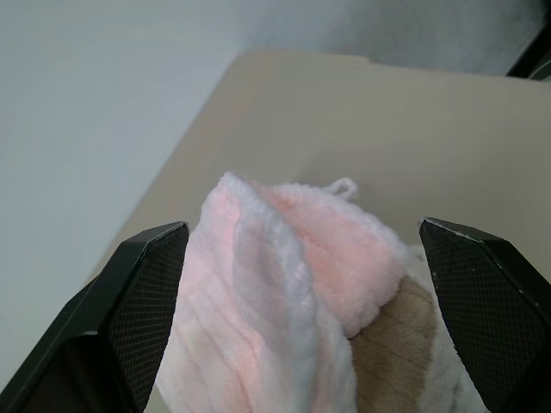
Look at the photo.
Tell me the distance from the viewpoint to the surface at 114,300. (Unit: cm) Approx. 6.0 centimeters
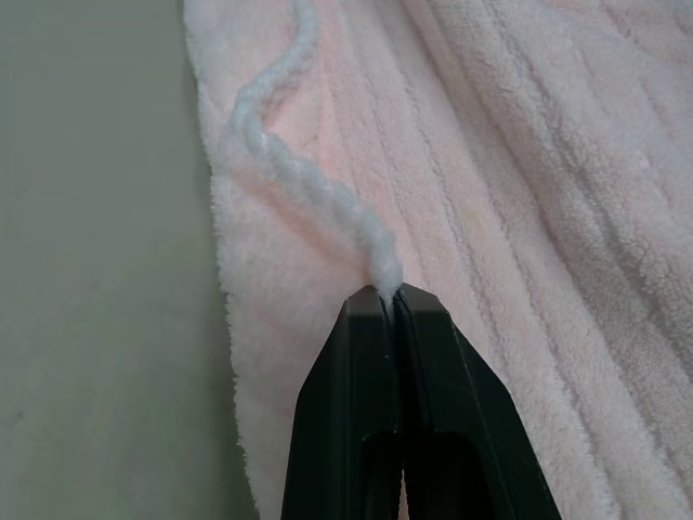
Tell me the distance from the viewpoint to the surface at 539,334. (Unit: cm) Approx. 10.1 centimeters
